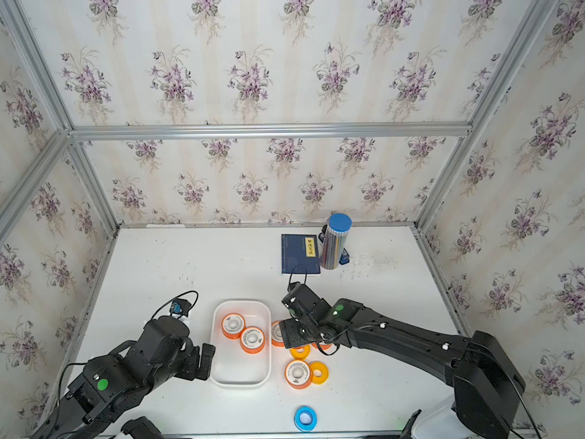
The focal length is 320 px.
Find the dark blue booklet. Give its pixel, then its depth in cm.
(299, 252), 114.0 cm
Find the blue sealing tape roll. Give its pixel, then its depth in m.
(305, 419), 0.803 m
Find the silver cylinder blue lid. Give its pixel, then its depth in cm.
(332, 238), 98.7 cm
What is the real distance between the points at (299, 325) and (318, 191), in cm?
59.5
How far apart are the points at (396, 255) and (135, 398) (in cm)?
97.9
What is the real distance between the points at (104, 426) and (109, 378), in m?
0.07
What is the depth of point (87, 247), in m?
1.11
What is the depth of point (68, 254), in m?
0.99
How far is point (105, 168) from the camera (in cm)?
107.2
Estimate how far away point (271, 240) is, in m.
1.19
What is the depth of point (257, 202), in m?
1.21
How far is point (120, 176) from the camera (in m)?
1.10
